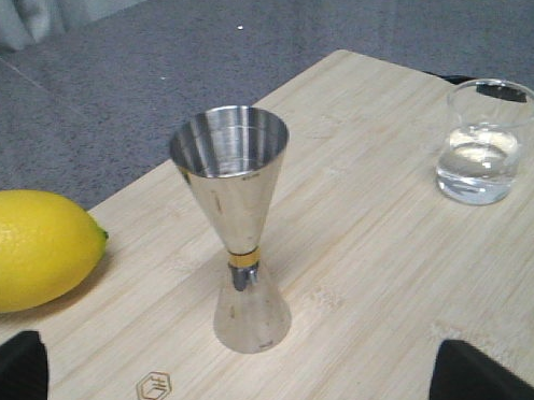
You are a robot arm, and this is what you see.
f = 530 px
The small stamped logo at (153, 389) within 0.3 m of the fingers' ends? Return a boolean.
True

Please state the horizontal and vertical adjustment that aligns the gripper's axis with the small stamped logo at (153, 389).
Left: 0.042 m; down: 0.094 m

